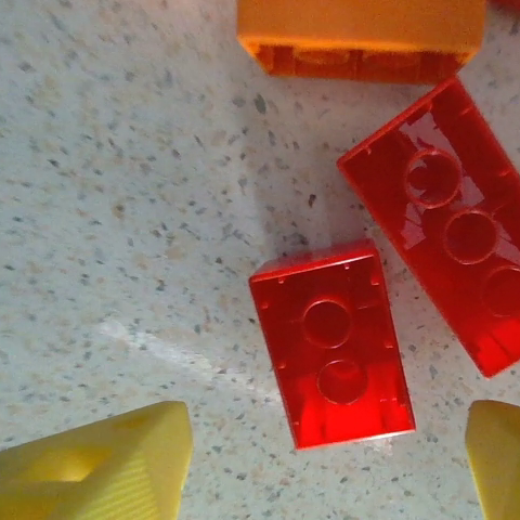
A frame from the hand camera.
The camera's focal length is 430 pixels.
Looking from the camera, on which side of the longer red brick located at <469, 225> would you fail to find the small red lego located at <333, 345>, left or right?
right

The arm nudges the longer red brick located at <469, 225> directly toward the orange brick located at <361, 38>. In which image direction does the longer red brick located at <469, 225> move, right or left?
left

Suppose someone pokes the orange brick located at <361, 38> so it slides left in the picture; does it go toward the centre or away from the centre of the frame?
toward the centre

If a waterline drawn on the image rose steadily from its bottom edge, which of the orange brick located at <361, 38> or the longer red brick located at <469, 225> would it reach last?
the orange brick

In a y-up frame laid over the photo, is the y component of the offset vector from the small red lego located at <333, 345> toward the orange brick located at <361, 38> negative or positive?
positive

